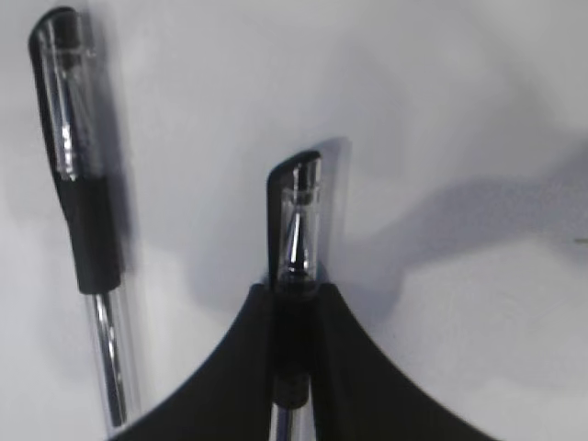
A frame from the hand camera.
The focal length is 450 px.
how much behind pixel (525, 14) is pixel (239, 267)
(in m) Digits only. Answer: 0.022
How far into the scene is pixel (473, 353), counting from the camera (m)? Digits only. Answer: 0.122
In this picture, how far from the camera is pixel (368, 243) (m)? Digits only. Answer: 0.115
